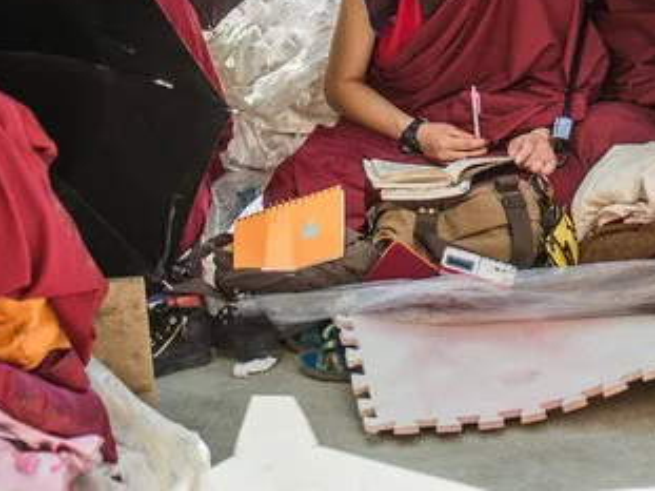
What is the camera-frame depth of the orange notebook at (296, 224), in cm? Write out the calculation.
Opposite edges: (231, 254), (346, 218)
Actual size across the line of sight ~ 28.0 cm
Apparent size = sqrt((346 - 231)**2 + (254 - 218)**2) = 121 px
Focal length ~ 4940 px
Depth = focal length * actual size / apparent size = 4940 * 28.0 / 121 = 1143.1 cm
